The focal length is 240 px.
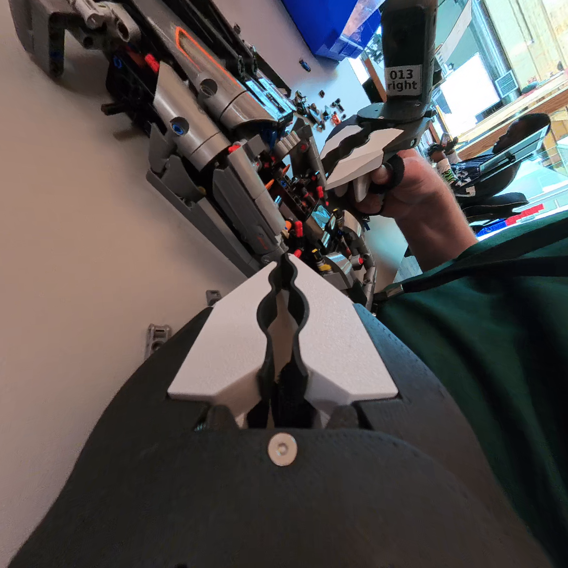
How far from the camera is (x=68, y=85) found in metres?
0.129

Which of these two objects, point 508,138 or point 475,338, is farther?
point 508,138

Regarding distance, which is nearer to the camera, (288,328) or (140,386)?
(140,386)

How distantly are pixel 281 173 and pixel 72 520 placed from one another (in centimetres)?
16.7

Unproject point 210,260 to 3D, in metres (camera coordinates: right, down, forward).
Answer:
(-0.048, -0.015, 0.155)

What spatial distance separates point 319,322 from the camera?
86 mm

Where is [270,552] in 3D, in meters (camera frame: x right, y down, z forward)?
(-0.002, 0.042, 0.037)

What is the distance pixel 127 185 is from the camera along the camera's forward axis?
0.438ft

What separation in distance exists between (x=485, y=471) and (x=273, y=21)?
541 mm

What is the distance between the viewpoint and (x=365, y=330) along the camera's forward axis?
83 mm

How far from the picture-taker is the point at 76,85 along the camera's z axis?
132mm

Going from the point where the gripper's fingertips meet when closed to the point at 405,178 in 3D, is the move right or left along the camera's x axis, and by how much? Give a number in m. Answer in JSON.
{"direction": "right", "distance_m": 0.138}

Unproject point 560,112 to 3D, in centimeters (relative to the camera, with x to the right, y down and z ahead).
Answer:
(463.4, -286.5, 399.0)

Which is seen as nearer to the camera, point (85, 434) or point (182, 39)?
point (85, 434)

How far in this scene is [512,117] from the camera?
386.1 cm

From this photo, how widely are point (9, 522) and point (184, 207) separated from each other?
0.469ft

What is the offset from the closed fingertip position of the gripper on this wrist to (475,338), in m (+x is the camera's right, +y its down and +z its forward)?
(0.151, 0.058, 0.037)

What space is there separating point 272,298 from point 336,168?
17.0 centimetres

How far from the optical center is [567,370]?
0.484ft

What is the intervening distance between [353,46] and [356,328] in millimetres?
649

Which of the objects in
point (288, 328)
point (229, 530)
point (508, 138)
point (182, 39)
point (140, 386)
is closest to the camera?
point (229, 530)

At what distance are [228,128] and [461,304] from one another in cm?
24.0

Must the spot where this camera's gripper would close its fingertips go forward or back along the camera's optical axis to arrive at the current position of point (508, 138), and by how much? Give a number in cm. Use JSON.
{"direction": "forward", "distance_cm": 149.4}

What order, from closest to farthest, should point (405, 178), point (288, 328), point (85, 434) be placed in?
point (85, 434)
point (288, 328)
point (405, 178)

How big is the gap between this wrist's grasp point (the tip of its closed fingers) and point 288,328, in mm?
58

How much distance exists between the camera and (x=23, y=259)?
0.096 m

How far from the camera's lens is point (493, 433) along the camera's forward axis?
0.155 meters
